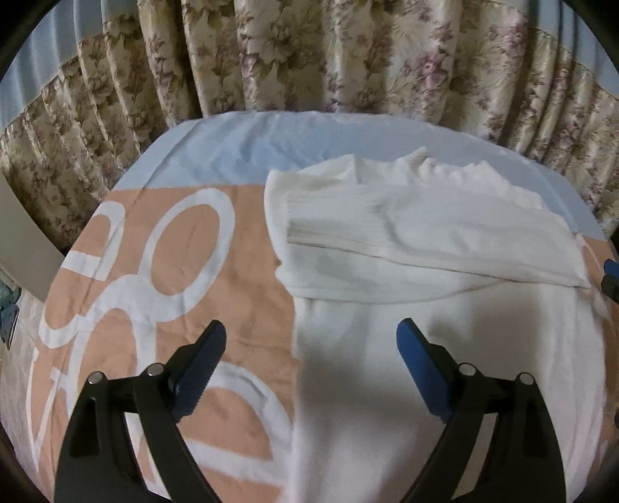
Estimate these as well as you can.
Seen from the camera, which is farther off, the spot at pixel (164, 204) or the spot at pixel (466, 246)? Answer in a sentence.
Between the spot at pixel (164, 204) and the spot at pixel (466, 246), the one lying at greater depth is the spot at pixel (164, 204).
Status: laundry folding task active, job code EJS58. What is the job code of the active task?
EJS58
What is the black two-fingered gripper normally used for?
Grasping and moving objects
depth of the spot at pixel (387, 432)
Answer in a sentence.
The spot at pixel (387, 432) has a depth from the camera of 0.110 metres.
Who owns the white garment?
I can't tell from the photo who owns it.
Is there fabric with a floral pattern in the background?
Yes, there is.
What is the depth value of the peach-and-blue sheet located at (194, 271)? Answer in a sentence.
From the lens, the peach-and-blue sheet located at (194, 271) is about 0.189 metres away.
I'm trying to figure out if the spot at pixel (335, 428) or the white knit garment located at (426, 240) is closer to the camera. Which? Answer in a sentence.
Looking at the spot at pixel (335, 428) and the white knit garment located at (426, 240), what sits nearer the lens is the spot at pixel (335, 428).
